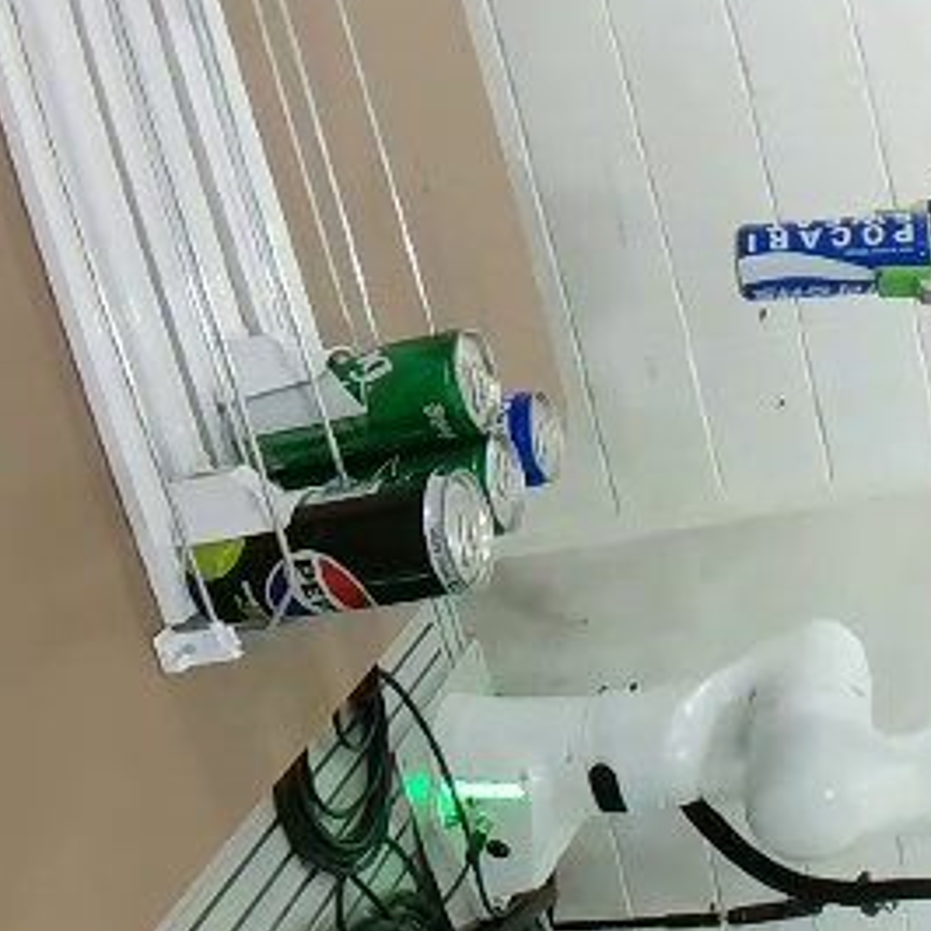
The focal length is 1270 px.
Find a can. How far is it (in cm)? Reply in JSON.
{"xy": [411, 540], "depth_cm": 52.6}
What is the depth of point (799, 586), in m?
2.080
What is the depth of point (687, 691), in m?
1.080
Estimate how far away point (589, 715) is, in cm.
110.3
